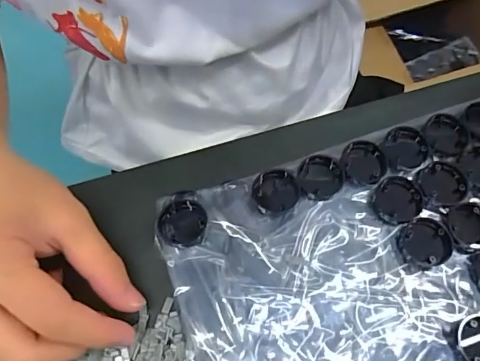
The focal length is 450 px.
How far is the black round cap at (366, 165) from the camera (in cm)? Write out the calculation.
Endpoints: (340, 162), (385, 162)
Physical size ≈ 3.0 cm
Apparent size = 385 - 340 = 45 px
Depth = focal length · physical size / apparent size = 450 · 3.0 / 45 = 30.0 cm
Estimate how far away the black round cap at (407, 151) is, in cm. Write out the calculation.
Endpoints: (381, 148), (428, 148)
Physical size ≈ 3.1 cm
Apparent size = 428 - 381 = 47 px
Depth = focal length · physical size / apparent size = 450 · 3.1 / 47 = 29.7 cm
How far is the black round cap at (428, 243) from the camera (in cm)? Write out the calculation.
Endpoints: (396, 243), (452, 243)
Physical size ≈ 3.4 cm
Apparent size = 452 - 396 = 56 px
Depth = focal length · physical size / apparent size = 450 · 3.4 / 56 = 27.3 cm
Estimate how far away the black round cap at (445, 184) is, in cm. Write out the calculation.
Endpoints: (417, 182), (467, 182)
Physical size ≈ 3.2 cm
Apparent size = 467 - 417 = 50 px
Depth = focal length · physical size / apparent size = 450 · 3.2 / 50 = 28.8 cm
